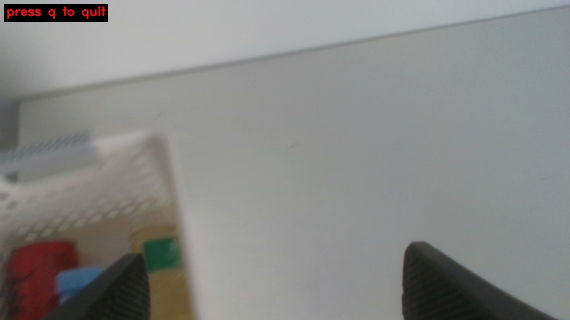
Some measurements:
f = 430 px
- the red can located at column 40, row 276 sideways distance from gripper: left by 20.0 cm
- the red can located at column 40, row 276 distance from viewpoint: 37.4 cm
